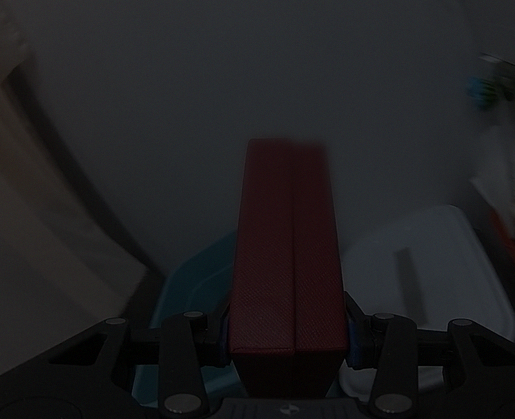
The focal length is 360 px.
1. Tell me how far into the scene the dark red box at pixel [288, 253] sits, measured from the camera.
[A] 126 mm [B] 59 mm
[A] 126 mm
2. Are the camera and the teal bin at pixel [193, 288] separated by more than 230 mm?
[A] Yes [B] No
[A] Yes
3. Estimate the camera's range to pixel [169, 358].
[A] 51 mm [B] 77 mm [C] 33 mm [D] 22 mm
[B] 77 mm
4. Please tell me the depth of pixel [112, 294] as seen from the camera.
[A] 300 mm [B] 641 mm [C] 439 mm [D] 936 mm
[C] 439 mm
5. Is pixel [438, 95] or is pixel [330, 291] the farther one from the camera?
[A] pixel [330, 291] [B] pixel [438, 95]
[B] pixel [438, 95]
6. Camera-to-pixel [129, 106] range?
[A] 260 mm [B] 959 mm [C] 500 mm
[C] 500 mm
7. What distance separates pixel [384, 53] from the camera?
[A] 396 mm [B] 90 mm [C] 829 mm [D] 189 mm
[A] 396 mm
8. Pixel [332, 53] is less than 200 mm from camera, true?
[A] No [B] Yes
[A] No
